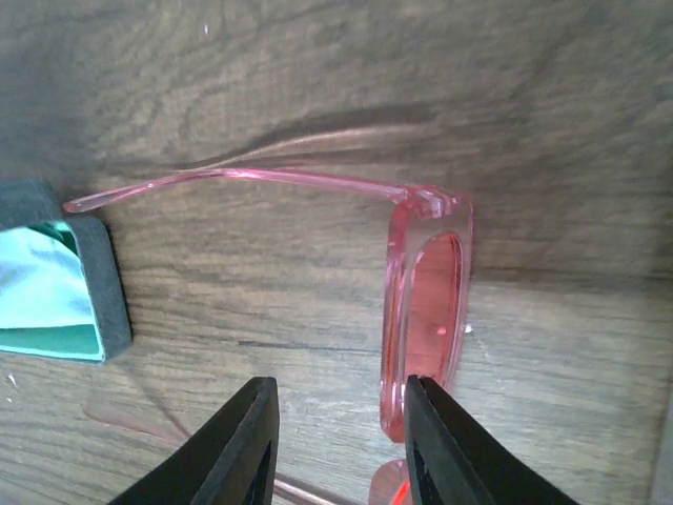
which is deeper the spot at pixel x=218, y=337 or the spot at pixel x=411, y=27
Format: JSON
Answer:
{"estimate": "spot at pixel x=218, y=337"}
Between the spot at pixel x=559, y=462 and the spot at pixel x=29, y=64, what's closest to the camera? Format: JSON
Answer:
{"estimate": "spot at pixel x=559, y=462"}
How far is the spot at pixel x=559, y=462 away from the spot at pixel x=29, y=64? Report lengths in centimeters. Format: JSON
Answer:
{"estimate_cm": 26.2}
